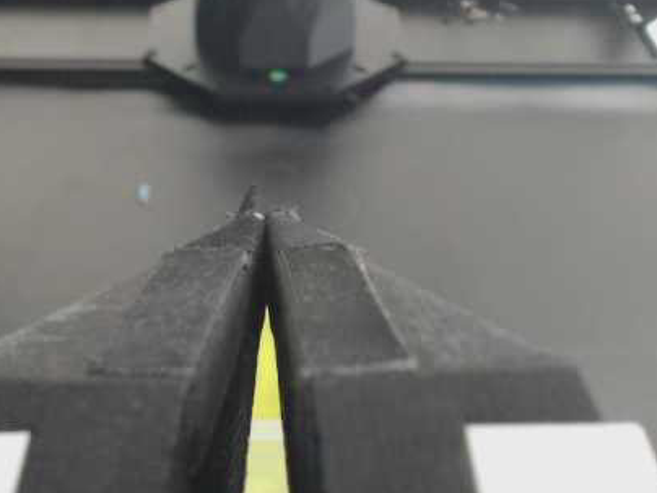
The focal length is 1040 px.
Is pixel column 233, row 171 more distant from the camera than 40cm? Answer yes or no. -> Yes.
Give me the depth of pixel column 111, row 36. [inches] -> 34.3in.
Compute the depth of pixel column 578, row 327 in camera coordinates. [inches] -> 22.5in.
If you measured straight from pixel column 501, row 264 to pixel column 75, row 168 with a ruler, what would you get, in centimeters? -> 29.2cm.
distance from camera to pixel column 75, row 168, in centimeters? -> 69.5cm.
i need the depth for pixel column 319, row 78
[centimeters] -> 77.0cm.
